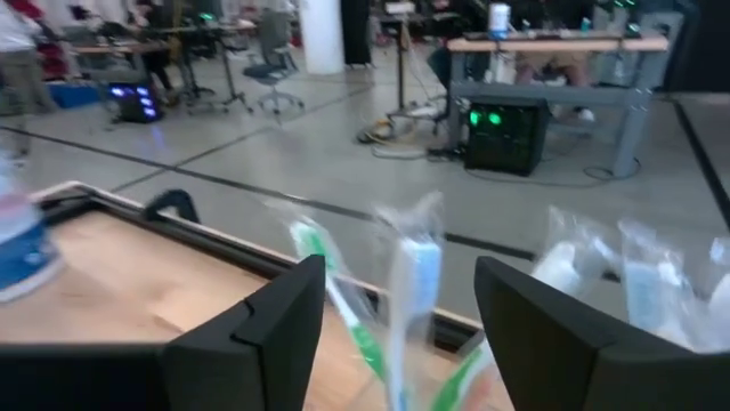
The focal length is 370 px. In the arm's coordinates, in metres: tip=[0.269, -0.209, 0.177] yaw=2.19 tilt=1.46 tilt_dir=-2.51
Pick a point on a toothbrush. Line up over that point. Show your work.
Toothbrush: pixel (313, 240)
Where the gripper would land: below the image
Offset right in the image: about -0.040 m
Offset up in the image: about 0.074 m
Image right, in the arm's axes = (cos(yaw), sin(yaw)) = (cos(2.19), sin(2.19)) = (-0.580, 0.814)
Image up, in the arm's axes = (-sin(yaw), cos(yaw)) = (-0.814, -0.580)
Move = offset right * image right + offset up * image up = -0.040 * (-0.580, 0.814) + 0.074 * (-0.814, -0.580) = (-0.037, -0.075) m
New position = tip + move = (0.269, -0.209) + (-0.037, -0.075) = (0.232, -0.284) m
Distance to move = sqrt((-0.037)^2 + (-0.075)^2) = 0.084 m
Already lined up (within 0.02 m)? 0.084 >= 0.02, so no
